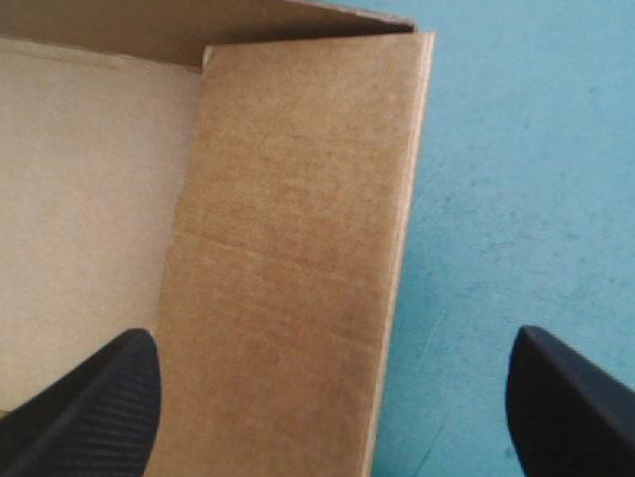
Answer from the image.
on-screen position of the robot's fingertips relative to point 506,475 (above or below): above
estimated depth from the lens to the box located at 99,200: 28.0 centimetres
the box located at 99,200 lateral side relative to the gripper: left
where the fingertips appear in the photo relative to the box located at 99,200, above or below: below
